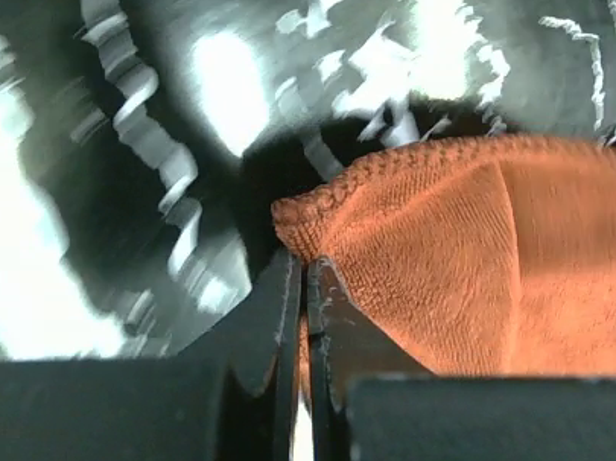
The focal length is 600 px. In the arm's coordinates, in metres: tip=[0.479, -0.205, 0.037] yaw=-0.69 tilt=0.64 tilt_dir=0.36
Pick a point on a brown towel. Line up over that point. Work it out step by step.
Brown towel: at (505, 254)
Where the gripper would land: (282, 238)
Offset right in the picture: about 0.068 m
Offset up in the picture: about -0.010 m
Picture right, in the arm's axes = (cos(yaw), sin(yaw)) = (cos(-0.69), sin(-0.69)) = (0.771, -0.637)
Picture up, in the arm's axes = (-sin(yaw), cos(yaw)) = (0.637, 0.771)
Move = offset right * picture right + offset up * picture up = 0.068 * (0.771, -0.637) + (-0.010) * (0.637, 0.771) = (0.046, -0.051) m
Target = tip + move = (0.479, -0.205) + (0.046, -0.051) = (0.525, -0.256) m
Length of the move = sqrt(0.046^2 + (-0.051)^2) = 0.069 m
Already lined up (within 0.02 m)? 0.069 >= 0.02, so no
